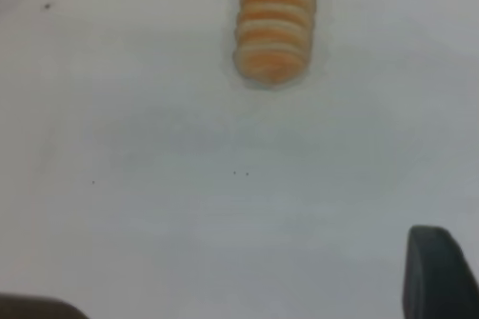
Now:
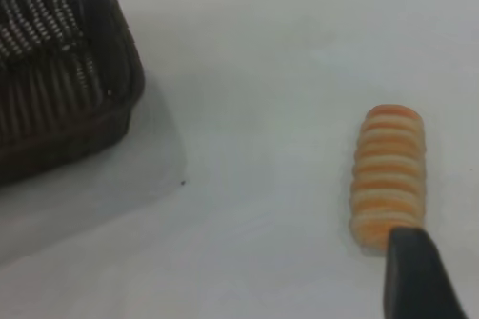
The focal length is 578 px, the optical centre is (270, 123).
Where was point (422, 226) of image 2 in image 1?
[308, 59]
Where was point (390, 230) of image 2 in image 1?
[277, 63]
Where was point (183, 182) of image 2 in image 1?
[46, 5]
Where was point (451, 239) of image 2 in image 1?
[335, 75]
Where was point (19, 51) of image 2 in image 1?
out of view
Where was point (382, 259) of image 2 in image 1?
[268, 92]
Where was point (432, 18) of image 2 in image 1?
out of view
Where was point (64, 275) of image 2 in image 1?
out of view
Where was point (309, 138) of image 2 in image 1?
out of view
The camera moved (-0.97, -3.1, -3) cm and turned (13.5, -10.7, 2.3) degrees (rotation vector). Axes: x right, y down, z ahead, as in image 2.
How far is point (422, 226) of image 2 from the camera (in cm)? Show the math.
Match in image 1: (308, 59)
Lens distortion: small
Without the rotation = (308, 59) rotated by (-13.5, 10.7, -2.3) degrees = (420, 193)
Parallax in y = 193 - 226 = -33 px
Pixels from centre = 193 - 123 = 70 px
Depth = (focal length × move down - pixels from centre × move ahead) / parallax = (578 × (-3.1) - 70 × (-3)) / (-33) = (-1791.8 - (-210)) / (-33) = -1581.8 / (-33) = 47.9 cm
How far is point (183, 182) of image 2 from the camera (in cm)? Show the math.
Match in image 1: (46, 5)
Lens distortion: small
Without the rotation = (46, 5) rotated by (-13.5, 10.7, -2.3) degrees = (165, 152)
Parallax in y = 152 - 182 = -30 px
Pixels from centre = 152 - 123 = 29 px
Depth = (focal length × move down - pixels from centre × move ahead) / parallax = (578 × (-3.1) - 29 × (-3)) / (-30) = (-1791.8 - (-87)) / (-30) = -1704.8 / (-30) = 56.8 cm
